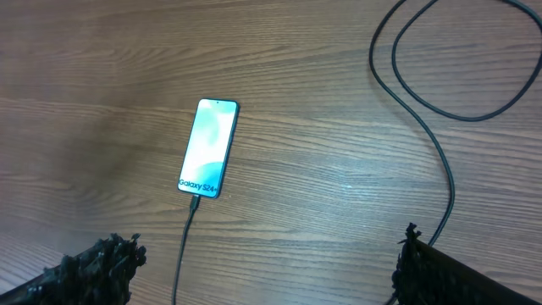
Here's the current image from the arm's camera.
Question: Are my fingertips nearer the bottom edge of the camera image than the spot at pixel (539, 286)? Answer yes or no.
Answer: no

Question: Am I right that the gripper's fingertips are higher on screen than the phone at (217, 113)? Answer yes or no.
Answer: no

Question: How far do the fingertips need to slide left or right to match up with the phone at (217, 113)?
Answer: 8.6 cm left

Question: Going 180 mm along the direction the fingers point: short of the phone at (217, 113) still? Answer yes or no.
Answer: yes

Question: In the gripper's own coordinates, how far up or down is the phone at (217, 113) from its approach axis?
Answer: 5.9 cm down

